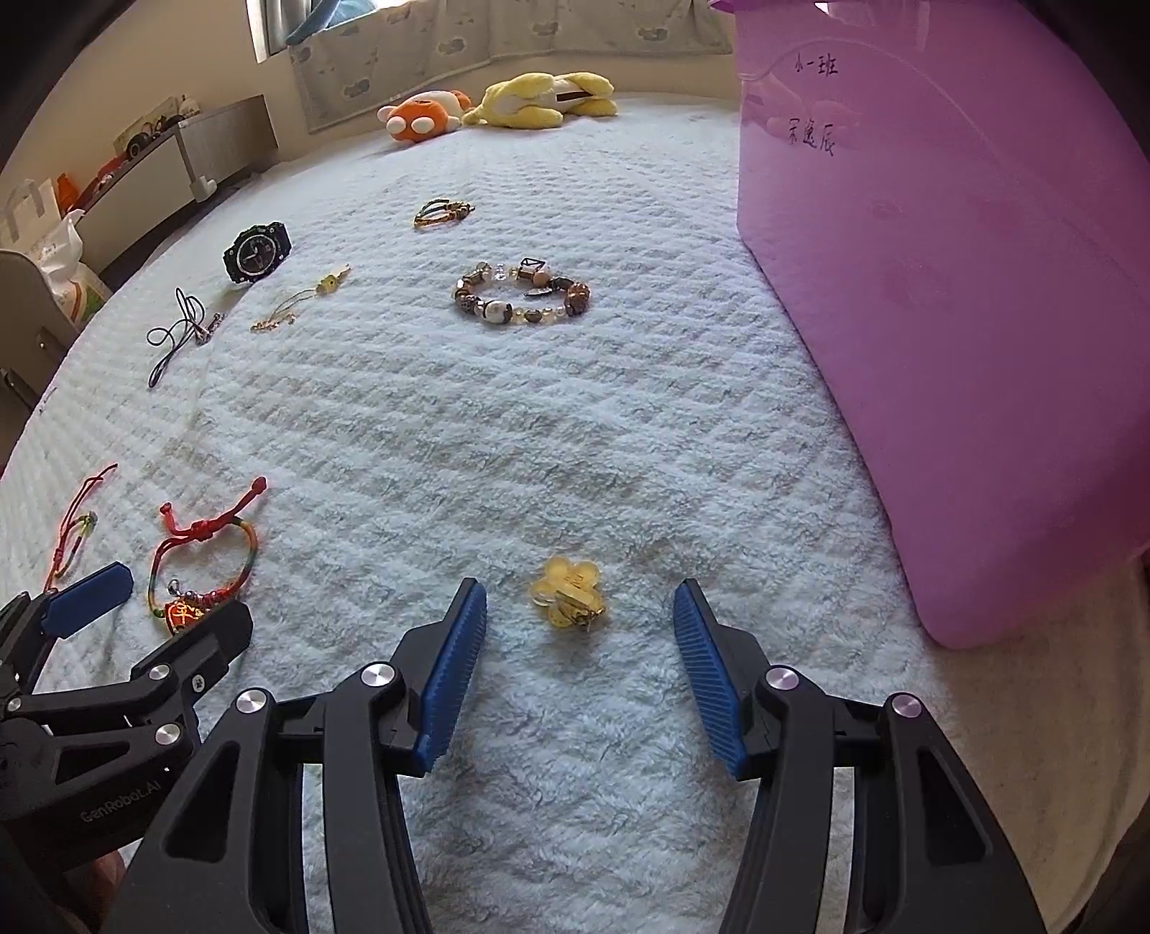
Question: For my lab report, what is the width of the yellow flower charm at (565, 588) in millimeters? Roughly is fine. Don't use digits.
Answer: nineteen millimetres

